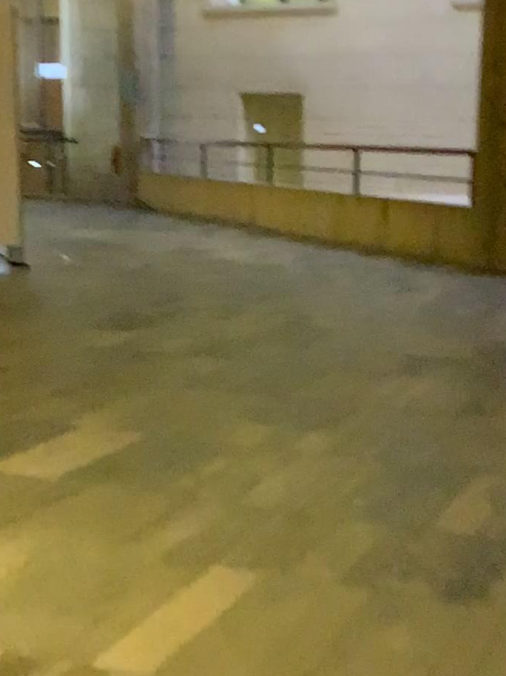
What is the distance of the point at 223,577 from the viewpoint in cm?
282

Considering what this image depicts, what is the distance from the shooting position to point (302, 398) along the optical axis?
4.60m

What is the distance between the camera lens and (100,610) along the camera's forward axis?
262 cm

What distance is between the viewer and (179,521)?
3.21 meters

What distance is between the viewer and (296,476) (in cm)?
362

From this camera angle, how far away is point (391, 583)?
9.17 ft

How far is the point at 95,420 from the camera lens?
14.0 ft

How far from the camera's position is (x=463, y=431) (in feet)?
13.5
